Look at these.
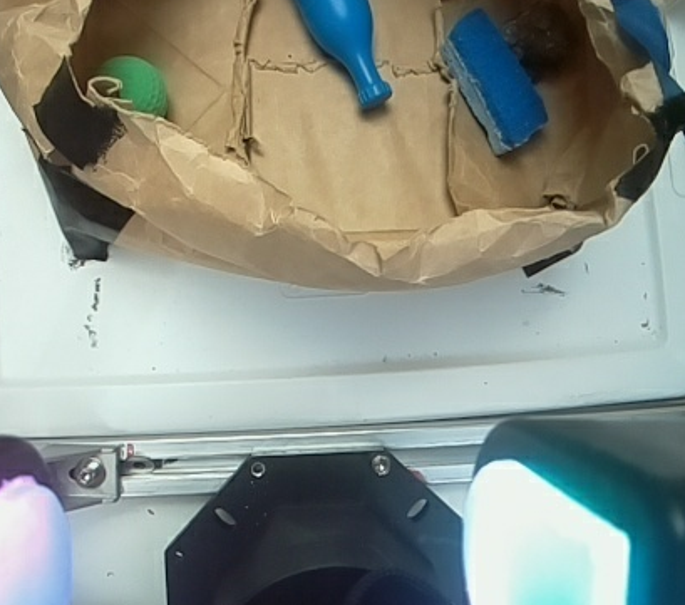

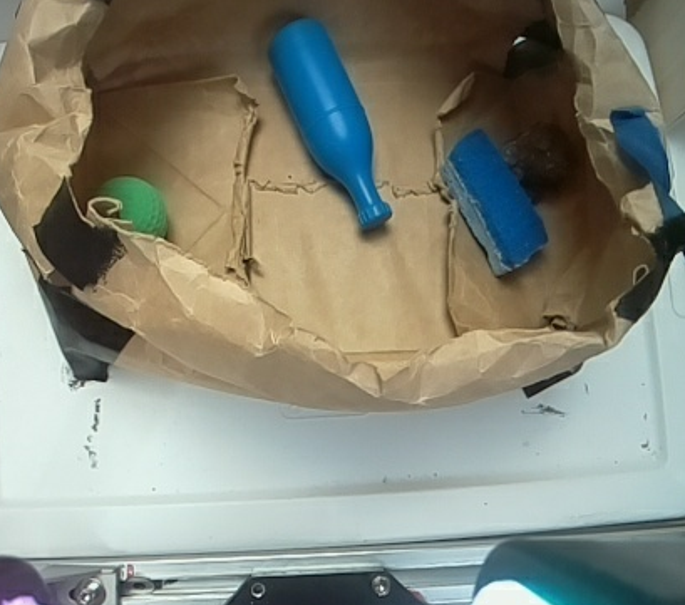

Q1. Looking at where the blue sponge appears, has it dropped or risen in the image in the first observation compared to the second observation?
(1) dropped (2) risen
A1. 2

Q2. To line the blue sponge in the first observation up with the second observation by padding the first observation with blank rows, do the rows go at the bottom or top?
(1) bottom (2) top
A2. 2

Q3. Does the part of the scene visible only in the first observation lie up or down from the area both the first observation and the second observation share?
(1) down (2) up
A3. 1

